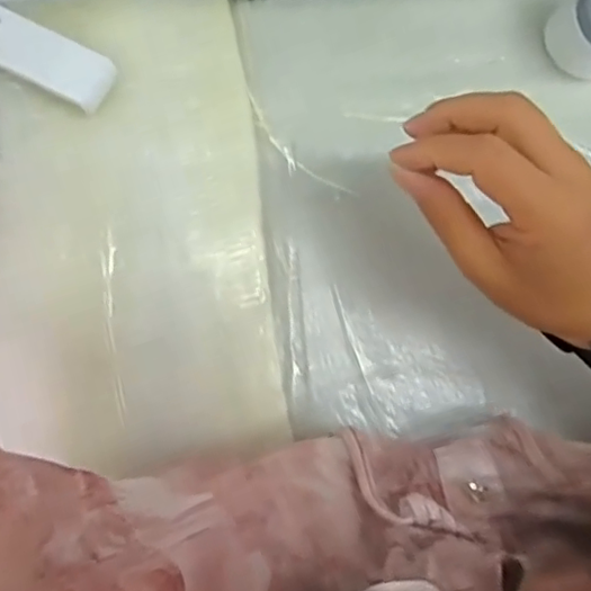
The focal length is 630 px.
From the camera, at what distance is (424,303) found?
418 mm

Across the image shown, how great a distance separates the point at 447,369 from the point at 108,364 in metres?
0.200

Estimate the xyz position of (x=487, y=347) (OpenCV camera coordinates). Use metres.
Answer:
(0.114, 0.028, 0.423)

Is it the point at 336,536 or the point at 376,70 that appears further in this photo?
the point at 376,70

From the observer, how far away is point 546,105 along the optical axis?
17.43 inches

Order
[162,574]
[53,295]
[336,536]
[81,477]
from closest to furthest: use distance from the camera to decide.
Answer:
[162,574]
[81,477]
[336,536]
[53,295]

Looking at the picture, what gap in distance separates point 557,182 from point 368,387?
0.169m

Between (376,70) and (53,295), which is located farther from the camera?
(376,70)

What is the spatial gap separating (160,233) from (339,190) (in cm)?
11.9

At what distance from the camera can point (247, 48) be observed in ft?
1.311

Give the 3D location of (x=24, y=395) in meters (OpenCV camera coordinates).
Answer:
(-0.153, 0.056, 0.356)

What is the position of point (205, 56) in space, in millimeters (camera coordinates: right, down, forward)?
(-57, -154, 388)

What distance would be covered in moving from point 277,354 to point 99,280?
0.378ft

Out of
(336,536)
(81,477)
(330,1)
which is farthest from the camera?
(330,1)

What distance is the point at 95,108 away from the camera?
36.4cm

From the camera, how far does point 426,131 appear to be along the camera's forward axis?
0.303 m

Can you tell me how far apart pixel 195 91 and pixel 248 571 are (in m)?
0.272

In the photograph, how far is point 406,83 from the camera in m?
0.427

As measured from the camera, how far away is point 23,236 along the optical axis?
0.366 metres

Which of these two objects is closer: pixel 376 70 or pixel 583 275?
pixel 583 275

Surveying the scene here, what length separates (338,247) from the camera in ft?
1.348

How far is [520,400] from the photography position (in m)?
0.419

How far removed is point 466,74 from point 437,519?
28.0 centimetres
